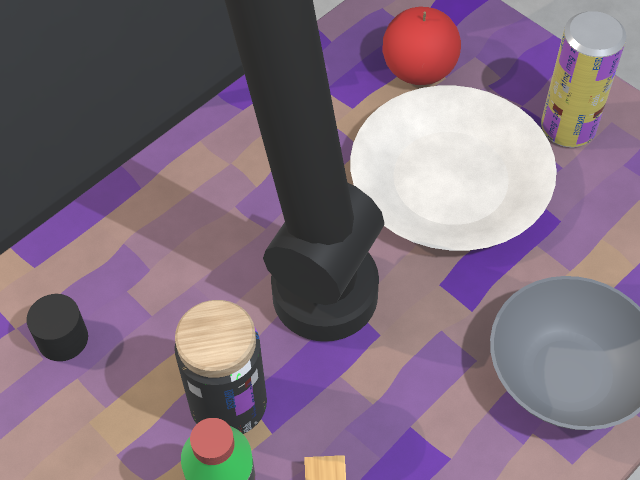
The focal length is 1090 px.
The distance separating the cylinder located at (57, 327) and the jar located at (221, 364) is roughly 0.185 metres.
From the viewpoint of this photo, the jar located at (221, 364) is 0.779 metres away.
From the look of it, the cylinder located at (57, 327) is 0.893 metres from the camera.
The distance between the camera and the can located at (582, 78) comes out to 0.952 metres.
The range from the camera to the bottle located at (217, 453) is 0.751 metres.
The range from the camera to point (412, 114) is 1.043 metres.
